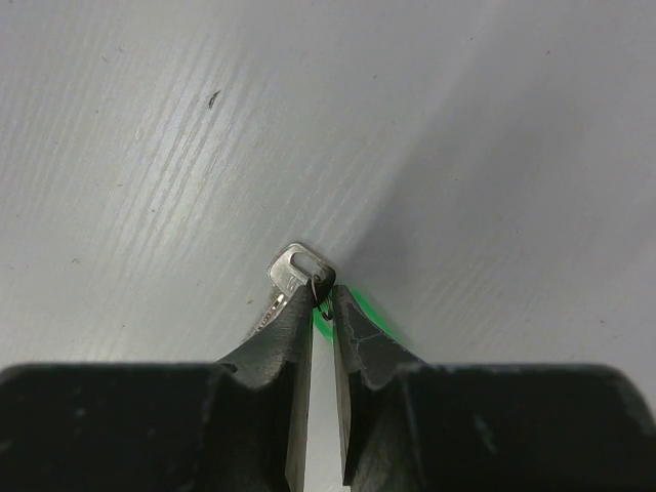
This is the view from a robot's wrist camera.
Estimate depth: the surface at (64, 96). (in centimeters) around 14.0 centimeters
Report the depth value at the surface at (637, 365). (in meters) around 0.160 meters
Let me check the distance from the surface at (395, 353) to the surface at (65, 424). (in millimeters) around 65 millimeters
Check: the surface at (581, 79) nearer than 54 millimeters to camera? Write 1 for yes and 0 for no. 0
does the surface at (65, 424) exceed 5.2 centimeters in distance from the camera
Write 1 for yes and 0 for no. 0
